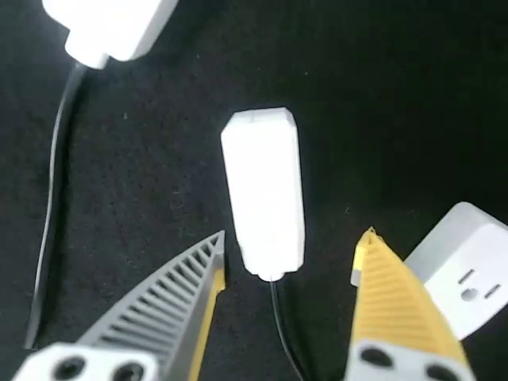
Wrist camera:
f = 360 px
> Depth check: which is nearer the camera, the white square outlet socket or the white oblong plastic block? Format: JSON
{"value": "white oblong plastic block"}
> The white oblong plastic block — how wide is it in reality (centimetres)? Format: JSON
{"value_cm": 2.1}
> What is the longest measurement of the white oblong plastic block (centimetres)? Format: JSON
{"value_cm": 5.4}
